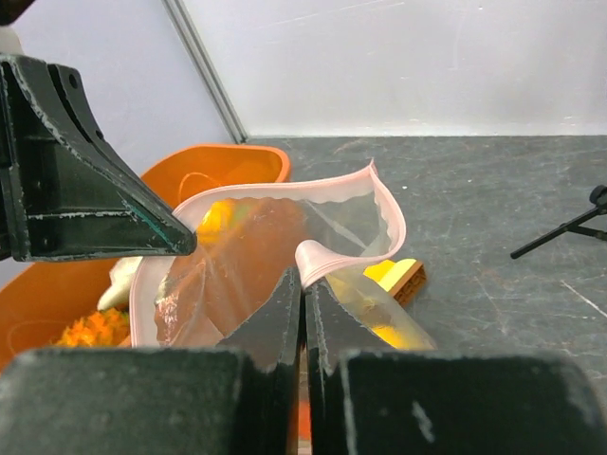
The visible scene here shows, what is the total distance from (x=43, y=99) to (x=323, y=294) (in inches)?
6.75

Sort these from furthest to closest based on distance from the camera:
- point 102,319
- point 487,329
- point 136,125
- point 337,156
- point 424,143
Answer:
point 136,125
point 337,156
point 424,143
point 102,319
point 487,329

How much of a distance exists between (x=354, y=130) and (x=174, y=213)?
0.67m

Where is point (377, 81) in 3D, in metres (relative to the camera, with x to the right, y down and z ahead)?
(0.138, -0.270, 0.754)

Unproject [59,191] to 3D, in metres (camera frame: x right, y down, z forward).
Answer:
(-0.126, -0.019, 0.212)

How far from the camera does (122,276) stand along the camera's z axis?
1.772 feet

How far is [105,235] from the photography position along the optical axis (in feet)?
0.72

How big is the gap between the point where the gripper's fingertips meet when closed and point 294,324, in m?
0.06

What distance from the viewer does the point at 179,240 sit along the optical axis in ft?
0.72

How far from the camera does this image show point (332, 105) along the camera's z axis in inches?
33.41

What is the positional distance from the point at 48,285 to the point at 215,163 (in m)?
0.28

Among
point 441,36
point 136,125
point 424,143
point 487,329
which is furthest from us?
point 136,125

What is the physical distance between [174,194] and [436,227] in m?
0.40

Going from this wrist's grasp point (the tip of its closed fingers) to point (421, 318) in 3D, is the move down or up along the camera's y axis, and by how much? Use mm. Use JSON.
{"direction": "down", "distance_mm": 86}

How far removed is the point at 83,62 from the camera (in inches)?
29.70

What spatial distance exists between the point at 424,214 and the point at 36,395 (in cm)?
59.4

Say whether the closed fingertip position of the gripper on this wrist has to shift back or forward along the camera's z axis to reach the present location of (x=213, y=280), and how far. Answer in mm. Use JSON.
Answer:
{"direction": "forward", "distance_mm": 65}

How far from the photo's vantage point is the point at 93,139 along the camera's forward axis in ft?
0.72

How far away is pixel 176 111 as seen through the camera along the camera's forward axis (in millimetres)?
921

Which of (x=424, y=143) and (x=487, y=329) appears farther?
(x=424, y=143)

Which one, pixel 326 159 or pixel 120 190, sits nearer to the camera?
pixel 120 190

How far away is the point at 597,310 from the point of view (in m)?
0.40

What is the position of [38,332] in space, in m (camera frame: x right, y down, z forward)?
(-0.336, 0.133, 0.519)

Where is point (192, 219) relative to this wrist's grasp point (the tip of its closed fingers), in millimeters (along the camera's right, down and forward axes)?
(-62, -22, 78)

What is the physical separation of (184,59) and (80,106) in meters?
0.77

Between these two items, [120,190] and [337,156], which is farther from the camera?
[337,156]

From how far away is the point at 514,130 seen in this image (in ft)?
2.19
